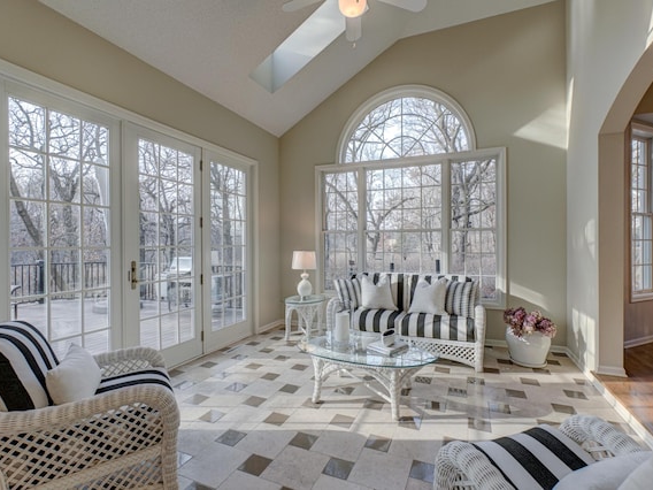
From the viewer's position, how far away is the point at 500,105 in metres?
4.04

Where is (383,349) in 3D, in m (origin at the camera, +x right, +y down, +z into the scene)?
(0.44, 0.80, 2.53)

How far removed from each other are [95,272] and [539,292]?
458 centimetres

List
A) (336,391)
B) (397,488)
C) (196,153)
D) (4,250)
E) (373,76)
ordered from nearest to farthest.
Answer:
1. (397,488)
2. (4,250)
3. (336,391)
4. (196,153)
5. (373,76)

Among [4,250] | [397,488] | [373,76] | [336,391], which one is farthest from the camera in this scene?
[373,76]

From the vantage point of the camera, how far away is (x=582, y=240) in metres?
3.27

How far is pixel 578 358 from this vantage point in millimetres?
3335

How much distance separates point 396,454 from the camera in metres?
1.98

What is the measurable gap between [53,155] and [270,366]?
2.58m

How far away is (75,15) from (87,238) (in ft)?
5.49

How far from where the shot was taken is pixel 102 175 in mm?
2889

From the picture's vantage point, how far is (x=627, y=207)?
361cm

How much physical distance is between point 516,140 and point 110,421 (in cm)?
459

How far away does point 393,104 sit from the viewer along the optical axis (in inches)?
183

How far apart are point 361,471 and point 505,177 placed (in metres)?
3.59

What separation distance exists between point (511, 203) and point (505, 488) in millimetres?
3621

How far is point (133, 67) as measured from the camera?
3.05 metres

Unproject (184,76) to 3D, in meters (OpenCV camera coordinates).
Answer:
(-1.45, -1.73, 3.46)

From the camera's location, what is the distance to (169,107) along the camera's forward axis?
3.41m

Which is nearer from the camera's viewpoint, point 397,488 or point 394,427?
point 397,488

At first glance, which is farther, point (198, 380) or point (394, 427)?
point (198, 380)

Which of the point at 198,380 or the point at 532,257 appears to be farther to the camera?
the point at 532,257

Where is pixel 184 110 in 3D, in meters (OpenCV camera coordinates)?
(-1.49, -1.42, 3.57)
